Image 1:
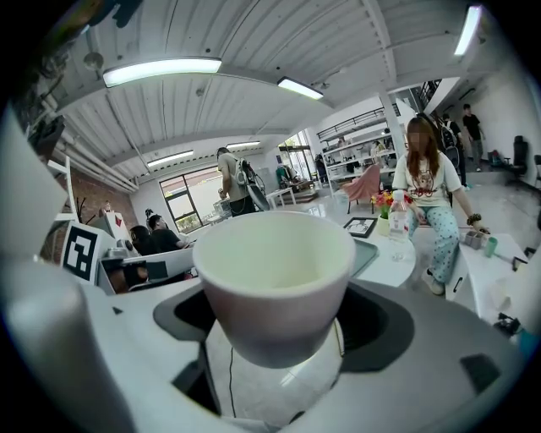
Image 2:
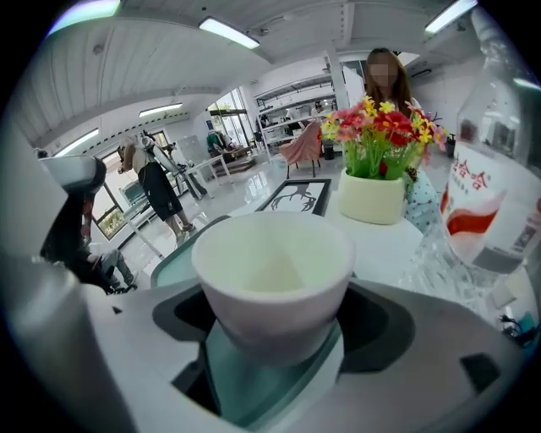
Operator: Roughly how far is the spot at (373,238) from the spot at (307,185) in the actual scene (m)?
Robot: approx. 0.2 m
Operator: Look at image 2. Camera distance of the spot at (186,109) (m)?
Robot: approx. 3.1 m
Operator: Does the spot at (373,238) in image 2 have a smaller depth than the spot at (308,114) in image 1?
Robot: yes
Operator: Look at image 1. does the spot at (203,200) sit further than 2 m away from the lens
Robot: yes
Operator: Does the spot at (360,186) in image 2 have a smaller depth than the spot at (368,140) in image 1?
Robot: yes
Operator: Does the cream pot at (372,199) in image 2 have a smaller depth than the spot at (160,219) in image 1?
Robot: yes
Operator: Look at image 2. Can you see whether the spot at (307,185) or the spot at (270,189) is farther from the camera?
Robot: the spot at (270,189)
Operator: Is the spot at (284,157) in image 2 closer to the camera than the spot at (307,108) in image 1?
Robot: yes
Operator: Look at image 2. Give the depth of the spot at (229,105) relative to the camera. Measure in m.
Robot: approx. 4.3 m
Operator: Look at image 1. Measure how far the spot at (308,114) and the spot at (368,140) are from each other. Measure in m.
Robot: approx. 2.0 m
